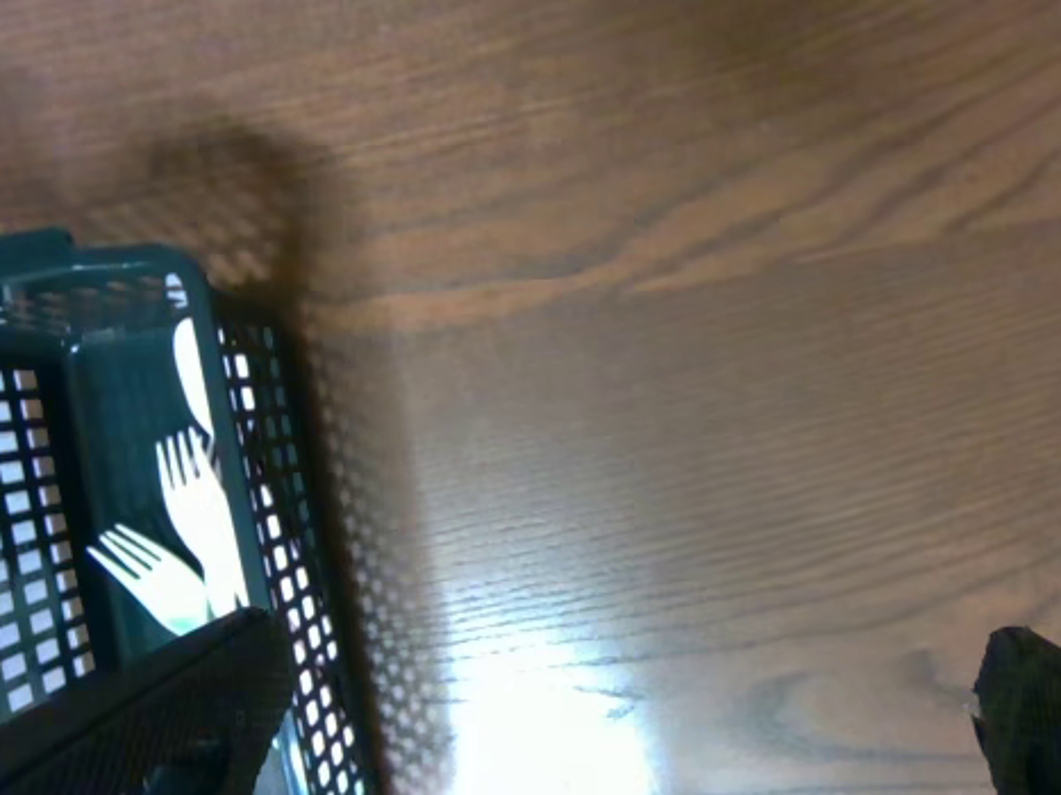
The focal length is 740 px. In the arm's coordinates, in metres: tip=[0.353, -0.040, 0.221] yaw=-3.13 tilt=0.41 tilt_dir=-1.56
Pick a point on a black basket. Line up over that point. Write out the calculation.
Black basket: at (46, 396)
Going straight down, the gripper lands at: (630, 474)
Error right in the picture ~ -0.250 m
Error up in the picture ~ 0.033 m
Picture right, in the arm's axes = (cos(yaw), sin(yaw)) = (cos(-3.13), sin(-3.13)) = (-1.000, -0.012)
Picture up, in the arm's axes = (-sin(yaw), cos(yaw)) = (0.012, -1.000)
Move = error right * picture right + error up * picture up = -0.250 * (-1.000, -0.012) + 0.033 * (0.012, -1.000) = (0.250, -0.030) m
New position = tip + move = (0.353, -0.040) + (0.250, -0.030) = (0.603, -0.070) m
Length of the move = sqrt(0.250**2 + (-0.030)**2) = 0.252 m
Already lined up (within 0.02 m)? 0.252 >= 0.02, so no
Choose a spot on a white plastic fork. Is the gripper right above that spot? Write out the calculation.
White plastic fork: at (151, 571)
Going straight down, the gripper lands at: (630, 474)
Error right in the picture ~ -0.207 m
Error up in the picture ~ -0.043 m
Picture right, in the arm's axes = (cos(yaw), sin(yaw)) = (cos(-3.13), sin(-3.13)) = (-1.000, -0.012)
Picture up, in the arm's axes = (-sin(yaw), cos(yaw)) = (0.012, -1.000)
Move = error right * picture right + error up * picture up = -0.207 * (-1.000, -0.012) + (-0.043) * (0.012, -1.000) = (0.206, 0.045) m
New position = tip + move = (0.353, -0.040) + (0.206, 0.045) = (0.559, 0.005) m
Length of the move = sqrt(0.206**2 + 0.045**2) = 0.211 m
Lined up (within 0.02 m)? 0.211 >= 0.02, so no
